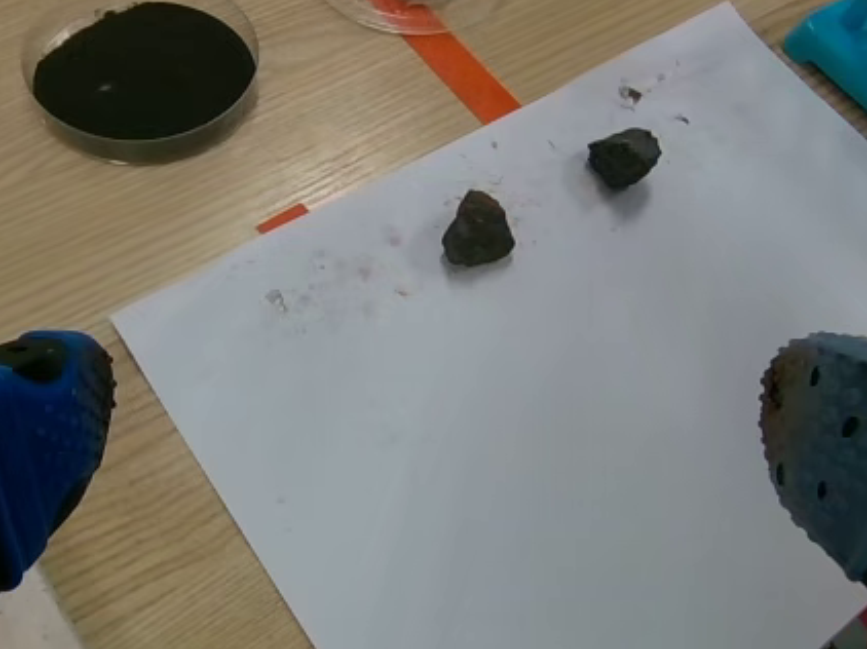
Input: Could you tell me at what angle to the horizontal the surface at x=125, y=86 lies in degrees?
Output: Approx. 2 deg.
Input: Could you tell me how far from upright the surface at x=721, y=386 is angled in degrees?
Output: Approx. 90 deg.
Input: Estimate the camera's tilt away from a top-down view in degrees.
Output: Approx. 31 deg.
